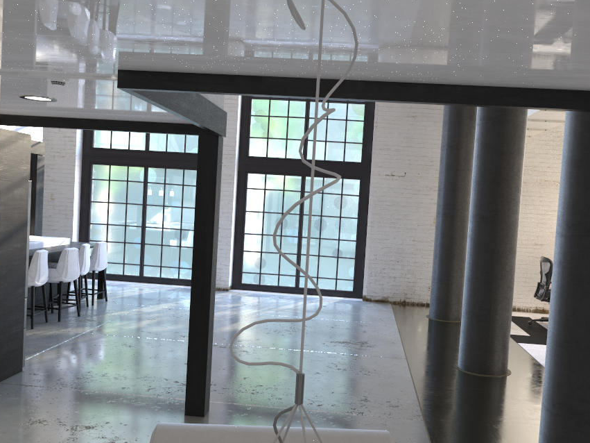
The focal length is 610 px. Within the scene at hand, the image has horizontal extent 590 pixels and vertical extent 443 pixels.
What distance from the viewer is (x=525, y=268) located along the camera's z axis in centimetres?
1077

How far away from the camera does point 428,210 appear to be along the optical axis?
35.9 feet

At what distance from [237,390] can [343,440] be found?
10.4ft

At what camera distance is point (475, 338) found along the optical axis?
21.4 ft

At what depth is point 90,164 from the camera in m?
11.9

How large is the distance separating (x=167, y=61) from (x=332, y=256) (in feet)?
29.6

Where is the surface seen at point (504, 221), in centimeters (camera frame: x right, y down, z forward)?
(221, 0, 642)

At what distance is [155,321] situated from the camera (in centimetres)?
833

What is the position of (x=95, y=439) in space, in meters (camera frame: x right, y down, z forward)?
(-1.39, 1.51, 4.28)

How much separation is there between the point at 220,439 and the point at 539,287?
825 cm

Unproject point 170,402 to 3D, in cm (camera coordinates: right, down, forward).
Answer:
(-104, 150, 511)

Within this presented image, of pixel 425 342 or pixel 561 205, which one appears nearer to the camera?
pixel 561 205

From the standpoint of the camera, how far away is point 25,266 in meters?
5.73

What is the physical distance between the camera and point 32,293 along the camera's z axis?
7.51 meters

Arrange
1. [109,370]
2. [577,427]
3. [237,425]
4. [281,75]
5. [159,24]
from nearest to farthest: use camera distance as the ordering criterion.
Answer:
1. [159,24]
2. [237,425]
3. [281,75]
4. [577,427]
5. [109,370]

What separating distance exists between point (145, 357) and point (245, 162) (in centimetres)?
571

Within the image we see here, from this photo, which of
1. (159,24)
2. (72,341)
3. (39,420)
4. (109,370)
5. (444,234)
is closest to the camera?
(159,24)

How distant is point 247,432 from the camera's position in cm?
251

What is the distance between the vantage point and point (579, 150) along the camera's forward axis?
3.48m

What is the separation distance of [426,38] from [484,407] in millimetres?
4266

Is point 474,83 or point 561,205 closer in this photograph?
point 474,83

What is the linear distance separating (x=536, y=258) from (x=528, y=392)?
5.32m

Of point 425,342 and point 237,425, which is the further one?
point 425,342
